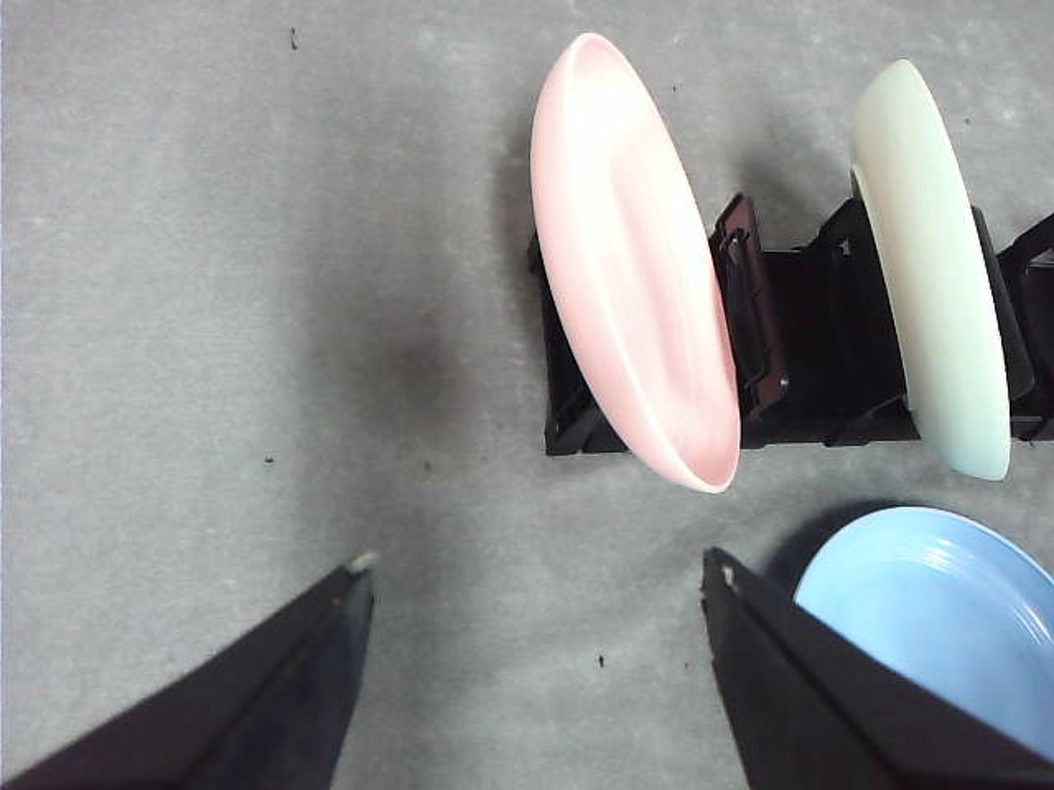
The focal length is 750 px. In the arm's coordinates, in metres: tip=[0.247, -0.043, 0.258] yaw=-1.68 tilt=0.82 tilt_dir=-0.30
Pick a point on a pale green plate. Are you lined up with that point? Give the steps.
Pale green plate: at (931, 262)
Spot straight below the gripper: (435, 686)
Gap right in the picture ≈ 0.168 m
Gap up in the picture ≈ 0.142 m
Picture right, in the arm's axes = (cos(yaw), sin(yaw)) = (cos(-1.68), sin(-1.68)) = (-0.109, -0.994)
Picture up, in the arm's axes = (-sin(yaw), cos(yaw)) = (0.994, -0.109)
Move = gap right × picture right + gap up × picture up = 0.168 × (-0.109, -0.994) + 0.142 × (0.994, -0.109) = (0.123, -0.182) m
New position = tip + move = (0.247, -0.043) + (0.123, -0.182) = (0.370, -0.225) m
Length of the move = √(0.123² + (-0.182)²) = 0.220 m
Lined up (within 0.02 m)? 0.220 ≥ 0.02, so no
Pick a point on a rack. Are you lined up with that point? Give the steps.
Rack: at (809, 346)
Spot straight below the gripper: (435, 686)
Gap right in the picture ≈ 0.197 m
Gap up in the picture ≈ 0.181 m
Picture right, in the arm's axes = (cos(yaw), sin(yaw)) = (cos(-1.68), sin(-1.68)) = (-0.109, -0.994)
Picture up, in the arm's axes = (-sin(yaw), cos(yaw)) = (0.994, -0.109)
Move = gap right × picture right + gap up × picture up = 0.197 × (-0.109, -0.994) + 0.181 × (0.994, -0.109) = (0.158, -0.216) m
New position = tip + move = (0.247, -0.043) + (0.158, -0.216) = (0.405, -0.259) m
Length of the move = √(0.158² + (-0.216)²) = 0.268 m
Lined up (within 0.02 m)? 0.268 ≥ 0.02, so no
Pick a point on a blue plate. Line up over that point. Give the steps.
Blue plate: at (941, 611)
Spot straight below the gripper: (435, 686)
Gap right in the picture ≈ 0.264 m
Gap up in the picture ≈ 0.041 m
Picture right, in the arm's axes = (cos(yaw), sin(yaw)) = (cos(-1.68), sin(-1.68)) = (-0.109, -0.994)
Picture up, in the arm's axes = (-sin(yaw), cos(yaw)) = (0.994, -0.109)
Move = gap right × picture right + gap up × picture up = 0.264 × (-0.109, -0.994) + 0.041 × (0.994, -0.109) = (0.012, -0.267) m
New position = tip + move = (0.247, -0.043) + (0.012, -0.267) = (0.259, -0.310) m
Length of the move = √(0.012² + (-0.267)²) = 0.267 m
Lined up before moving (within 0.02 m)? 0.267 ≥ 0.02, so no
